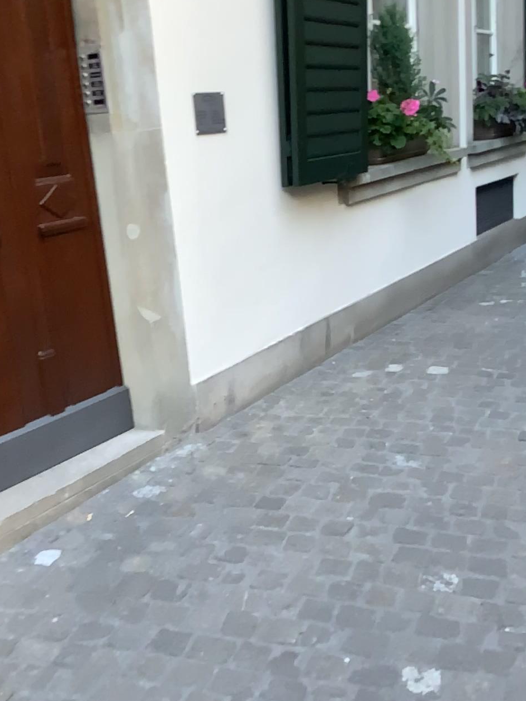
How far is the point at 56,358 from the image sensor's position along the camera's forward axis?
3.10 m

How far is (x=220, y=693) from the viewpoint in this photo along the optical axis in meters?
1.95

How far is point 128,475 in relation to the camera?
3.12 metres

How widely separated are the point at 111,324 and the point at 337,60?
177 cm

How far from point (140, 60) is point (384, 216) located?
2.13m

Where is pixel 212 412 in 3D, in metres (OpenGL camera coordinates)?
(-0.21, -0.25, -3.60)

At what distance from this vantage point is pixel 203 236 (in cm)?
348

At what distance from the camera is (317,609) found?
2.26 meters

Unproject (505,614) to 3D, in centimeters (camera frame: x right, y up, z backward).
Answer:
(61, -66, -221)

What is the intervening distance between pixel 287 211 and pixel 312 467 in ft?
4.55

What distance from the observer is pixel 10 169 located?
286cm

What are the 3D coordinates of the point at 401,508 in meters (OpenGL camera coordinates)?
(0.44, -0.50, -2.80)

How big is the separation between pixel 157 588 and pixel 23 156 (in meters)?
1.46

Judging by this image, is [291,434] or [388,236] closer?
[291,434]

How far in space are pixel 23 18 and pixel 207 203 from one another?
961mm

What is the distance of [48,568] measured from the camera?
2.54 meters

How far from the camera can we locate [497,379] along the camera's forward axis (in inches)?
156

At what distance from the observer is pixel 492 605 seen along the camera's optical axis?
225 cm

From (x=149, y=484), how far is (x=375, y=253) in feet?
7.52
